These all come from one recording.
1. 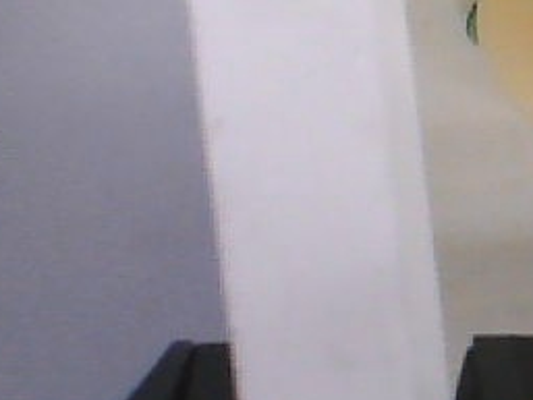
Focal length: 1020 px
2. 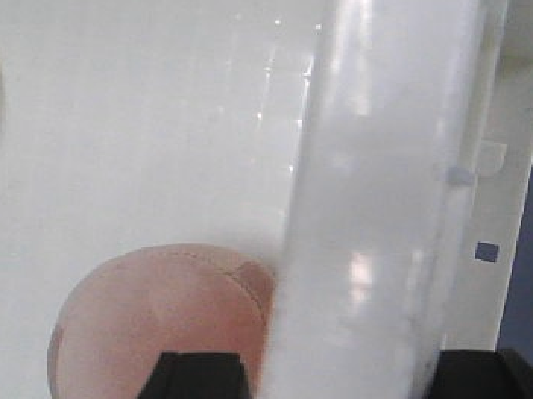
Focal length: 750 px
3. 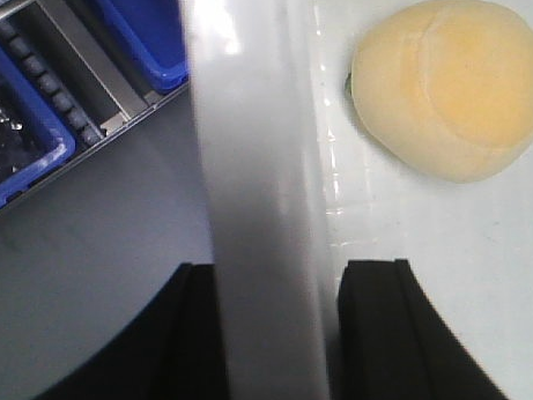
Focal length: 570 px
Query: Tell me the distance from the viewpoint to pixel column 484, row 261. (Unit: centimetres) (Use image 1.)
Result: approximately 29.2 centimetres
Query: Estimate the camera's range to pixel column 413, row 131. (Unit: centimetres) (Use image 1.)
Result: approximately 8.0 centimetres
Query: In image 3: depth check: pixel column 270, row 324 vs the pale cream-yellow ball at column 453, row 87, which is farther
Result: the pale cream-yellow ball at column 453, row 87
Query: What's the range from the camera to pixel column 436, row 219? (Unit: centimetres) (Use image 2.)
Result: approximately 7.5 centimetres
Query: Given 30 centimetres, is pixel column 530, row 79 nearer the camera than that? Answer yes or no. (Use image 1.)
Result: yes
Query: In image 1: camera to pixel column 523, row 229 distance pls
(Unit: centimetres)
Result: approximately 28.9 centimetres
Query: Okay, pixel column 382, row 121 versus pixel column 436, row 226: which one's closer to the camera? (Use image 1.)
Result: pixel column 382, row 121
